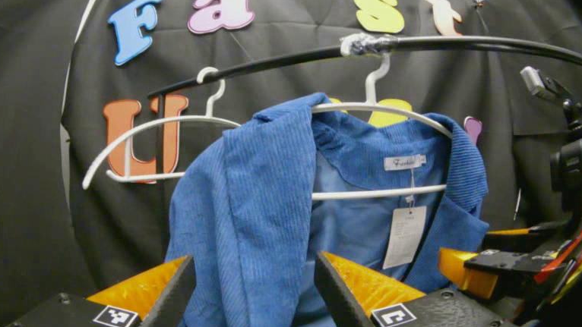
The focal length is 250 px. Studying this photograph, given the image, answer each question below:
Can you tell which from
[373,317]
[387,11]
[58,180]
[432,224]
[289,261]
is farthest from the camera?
[387,11]

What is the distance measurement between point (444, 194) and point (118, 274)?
3.237 ft

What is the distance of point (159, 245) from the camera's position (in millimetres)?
643

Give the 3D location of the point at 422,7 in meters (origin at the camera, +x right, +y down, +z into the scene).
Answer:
(0.500, -0.612, 0.594)

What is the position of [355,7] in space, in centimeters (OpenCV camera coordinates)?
(23.7, -57.1, 61.9)

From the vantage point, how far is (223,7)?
0.597 meters

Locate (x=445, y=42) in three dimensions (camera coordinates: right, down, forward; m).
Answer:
(0.153, -0.125, 0.168)

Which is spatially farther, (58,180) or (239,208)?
(58,180)

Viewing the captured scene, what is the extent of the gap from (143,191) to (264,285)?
0.608 meters

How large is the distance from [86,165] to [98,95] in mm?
273

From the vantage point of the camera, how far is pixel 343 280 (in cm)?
11.3

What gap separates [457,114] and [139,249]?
44.20 inches

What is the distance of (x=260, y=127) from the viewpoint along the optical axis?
0.598ft

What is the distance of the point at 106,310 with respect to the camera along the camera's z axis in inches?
2.23

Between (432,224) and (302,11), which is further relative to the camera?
(302,11)

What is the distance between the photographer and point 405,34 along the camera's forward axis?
62.9cm

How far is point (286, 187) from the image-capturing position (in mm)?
181

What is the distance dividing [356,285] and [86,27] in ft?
3.588

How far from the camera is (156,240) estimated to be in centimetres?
64.0

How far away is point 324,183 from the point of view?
219 millimetres

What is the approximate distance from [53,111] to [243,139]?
0.790 meters

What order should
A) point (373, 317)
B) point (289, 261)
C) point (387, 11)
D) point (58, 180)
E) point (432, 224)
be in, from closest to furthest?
point (373, 317) → point (289, 261) → point (432, 224) → point (58, 180) → point (387, 11)
